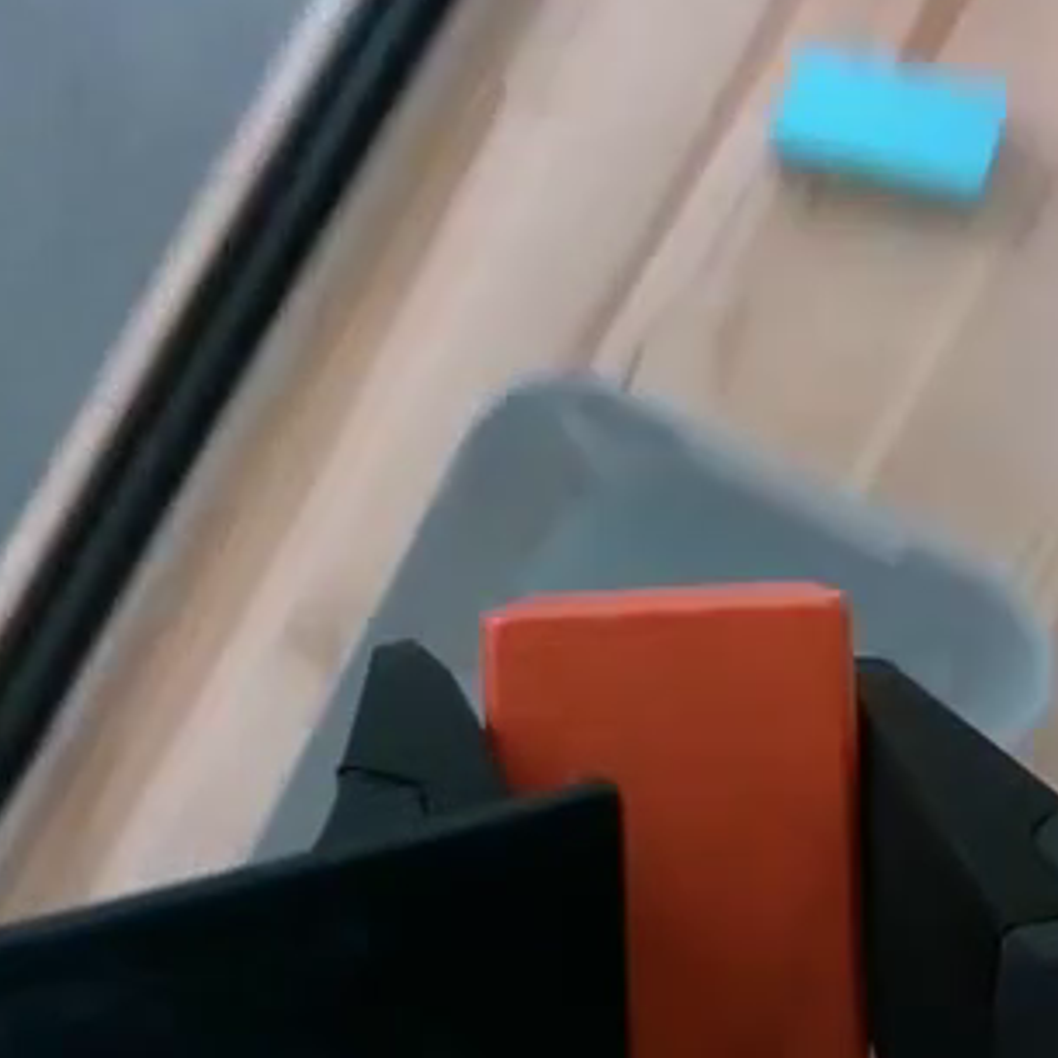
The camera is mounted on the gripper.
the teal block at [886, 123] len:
60 mm
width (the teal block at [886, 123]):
33 mm
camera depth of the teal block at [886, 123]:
308 mm
